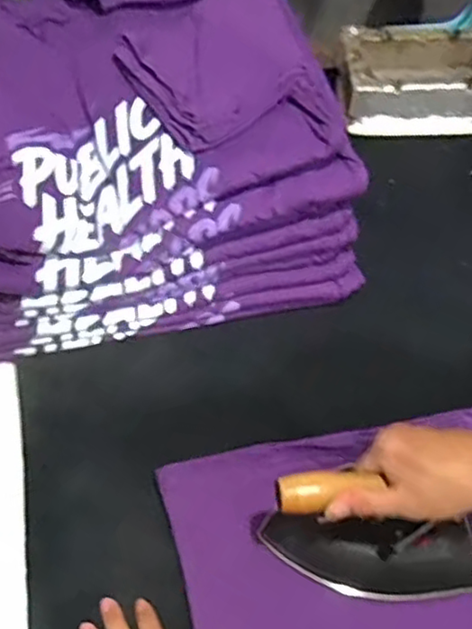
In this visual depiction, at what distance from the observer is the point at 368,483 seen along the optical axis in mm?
521

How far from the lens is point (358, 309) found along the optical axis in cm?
80.9

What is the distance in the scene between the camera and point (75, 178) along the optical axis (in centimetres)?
71.9

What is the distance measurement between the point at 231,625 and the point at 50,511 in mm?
200

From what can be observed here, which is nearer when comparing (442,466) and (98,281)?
(442,466)

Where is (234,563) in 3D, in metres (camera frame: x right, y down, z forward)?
(-0.001, 0.235, 0.590)

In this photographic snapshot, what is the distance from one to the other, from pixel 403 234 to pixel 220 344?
0.316m

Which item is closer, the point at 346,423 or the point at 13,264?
the point at 13,264

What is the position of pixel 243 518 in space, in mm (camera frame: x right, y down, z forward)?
(7, 197, 610)

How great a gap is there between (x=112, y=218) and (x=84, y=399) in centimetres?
19.3

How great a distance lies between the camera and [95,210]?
71.9cm

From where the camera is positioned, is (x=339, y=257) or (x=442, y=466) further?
(x=339, y=257)

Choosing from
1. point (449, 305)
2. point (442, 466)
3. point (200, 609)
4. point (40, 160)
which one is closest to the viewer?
point (442, 466)

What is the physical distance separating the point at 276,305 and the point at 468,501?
13.28 inches

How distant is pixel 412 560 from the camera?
0.585 m

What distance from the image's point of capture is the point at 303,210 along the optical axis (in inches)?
27.31

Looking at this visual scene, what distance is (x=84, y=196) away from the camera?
72.3cm

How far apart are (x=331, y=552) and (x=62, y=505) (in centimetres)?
25.9

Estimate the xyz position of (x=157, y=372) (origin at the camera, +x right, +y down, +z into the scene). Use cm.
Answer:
(-8.3, 6.2, 67.6)

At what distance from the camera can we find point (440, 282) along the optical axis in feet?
2.841

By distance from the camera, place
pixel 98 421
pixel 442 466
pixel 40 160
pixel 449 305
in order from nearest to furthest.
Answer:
pixel 442 466 < pixel 98 421 < pixel 40 160 < pixel 449 305

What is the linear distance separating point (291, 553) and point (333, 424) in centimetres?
17.2

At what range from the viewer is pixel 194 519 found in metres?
0.607
